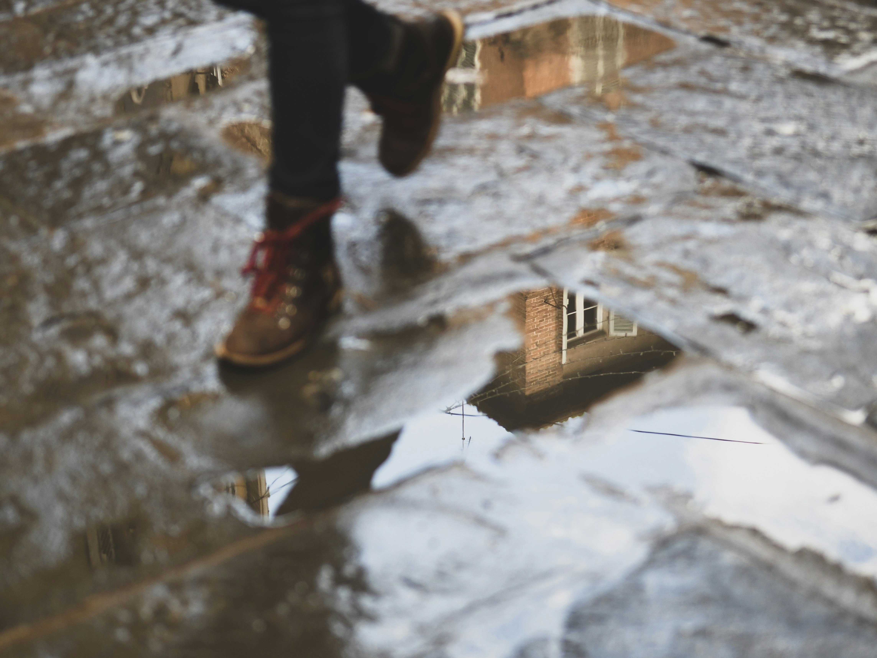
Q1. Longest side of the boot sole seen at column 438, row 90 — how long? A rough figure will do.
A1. about 0.3 m

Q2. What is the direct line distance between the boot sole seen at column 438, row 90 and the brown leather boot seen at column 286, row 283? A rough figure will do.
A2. about 0.5 m

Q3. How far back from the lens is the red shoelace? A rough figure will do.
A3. about 2.1 m

